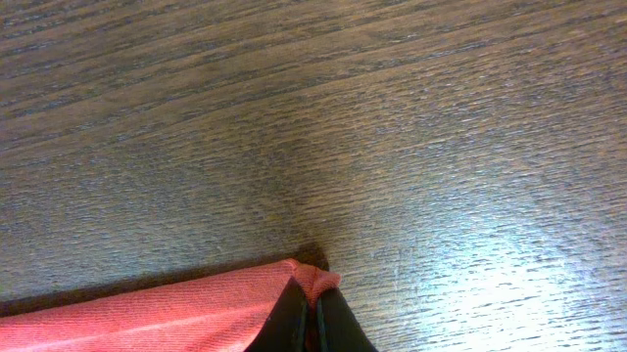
What's the camera depth reading for the spot at pixel (596, 201)?
A. 0.164 m
B. 0.093 m
C. 0.518 m
D. 0.292 m
Answer: B. 0.093 m
Depth to the spot at pixel (119, 321), please.
A. 0.211 m
B. 0.102 m
Answer: B. 0.102 m
The spot at pixel (408, 174) is how far from the camera?
A. 0.095 m
B. 0.061 m
Answer: A. 0.095 m
